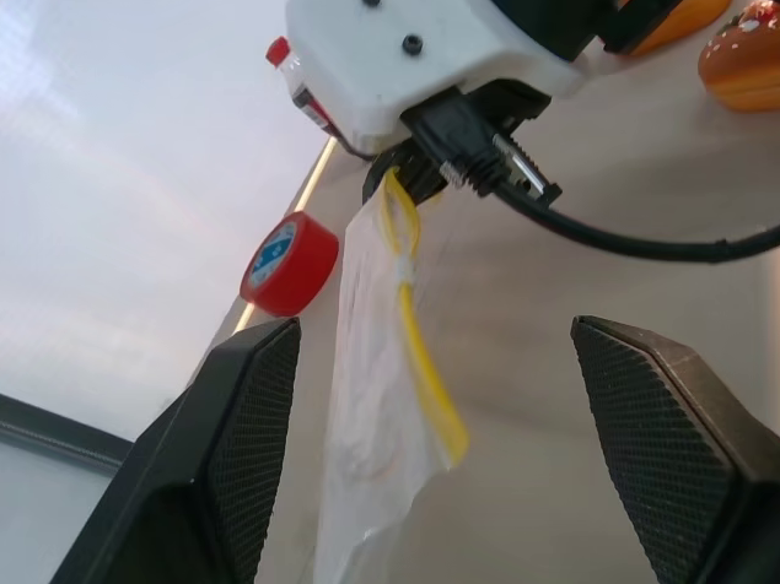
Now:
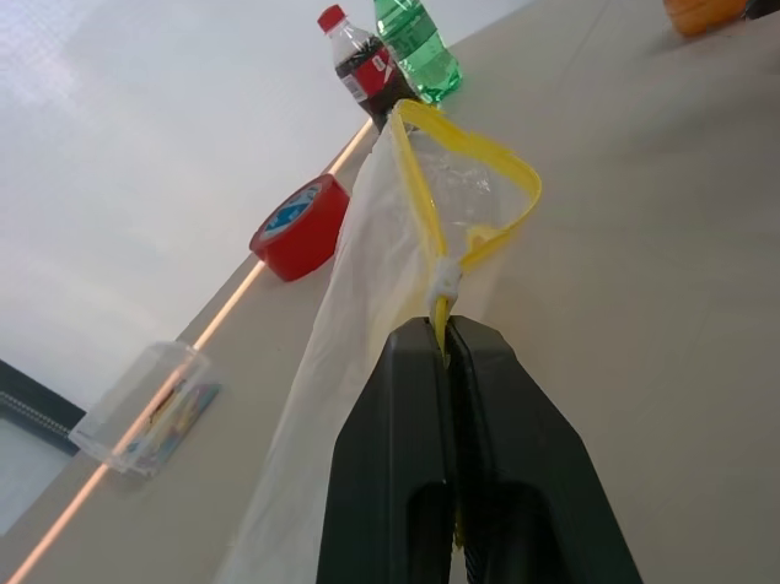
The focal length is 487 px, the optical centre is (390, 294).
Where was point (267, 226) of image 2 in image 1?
[252, 268]
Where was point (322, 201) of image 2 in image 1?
[298, 243]
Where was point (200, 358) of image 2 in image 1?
hidden
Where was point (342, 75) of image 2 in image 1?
[299, 105]
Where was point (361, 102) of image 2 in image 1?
[324, 128]
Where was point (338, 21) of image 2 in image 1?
[286, 54]
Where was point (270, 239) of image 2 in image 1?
[257, 286]
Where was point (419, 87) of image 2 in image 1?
hidden
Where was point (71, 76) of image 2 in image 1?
[45, 130]
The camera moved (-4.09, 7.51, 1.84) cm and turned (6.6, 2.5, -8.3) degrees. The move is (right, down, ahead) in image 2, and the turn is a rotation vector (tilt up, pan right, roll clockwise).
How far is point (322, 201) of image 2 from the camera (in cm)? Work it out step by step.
In image 1: (298, 243)
Lens distortion: small
Without the rotation = (298, 243) rotated by (-6.6, -2.5, 8.3) degrees = (281, 285)
Shift in y = 285 - 201 = 84 px
Pixels from centre = 285 - 294 = -9 px
Depth = (focal length * move down - pixels from centre * move ahead) / shift = (487 * 7.51 - (-9) * 1.84) / 84 = (3657.37 - (-16.56)) / 84 = 3673.93 / 84 = 43.7 cm
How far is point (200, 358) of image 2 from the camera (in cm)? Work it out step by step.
In image 1: hidden, so can't triangulate
Estimated depth ≈ 38.0 cm
